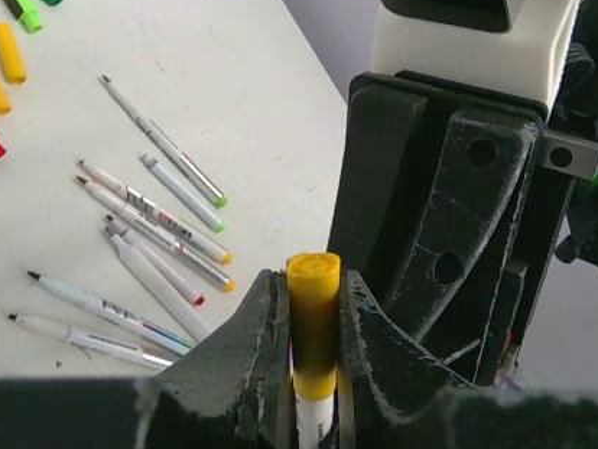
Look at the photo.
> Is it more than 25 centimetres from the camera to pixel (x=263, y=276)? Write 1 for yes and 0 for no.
0
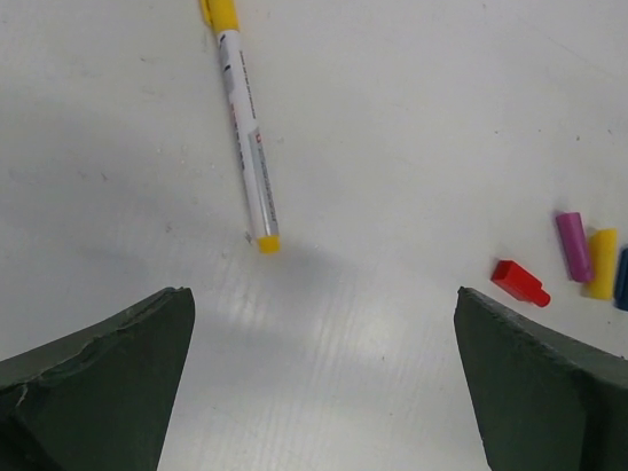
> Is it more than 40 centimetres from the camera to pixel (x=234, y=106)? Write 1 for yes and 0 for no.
0
